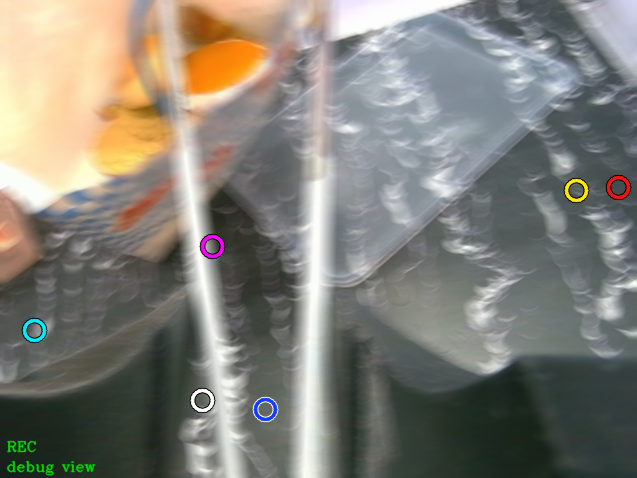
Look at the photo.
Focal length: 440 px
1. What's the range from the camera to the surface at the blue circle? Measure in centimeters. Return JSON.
{"value_cm": 40.5}
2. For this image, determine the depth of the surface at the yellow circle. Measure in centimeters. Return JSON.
{"value_cm": 46.4}
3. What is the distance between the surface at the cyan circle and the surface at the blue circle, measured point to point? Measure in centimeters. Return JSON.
{"value_cm": 29.8}
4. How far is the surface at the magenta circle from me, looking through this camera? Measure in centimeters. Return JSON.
{"value_cm": 50.5}
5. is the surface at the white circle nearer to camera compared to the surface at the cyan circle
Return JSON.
{"value": true}
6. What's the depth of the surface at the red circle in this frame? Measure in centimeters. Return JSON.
{"value_cm": 45.7}
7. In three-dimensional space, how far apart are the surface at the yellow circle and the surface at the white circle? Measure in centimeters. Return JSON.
{"value_cm": 42.8}
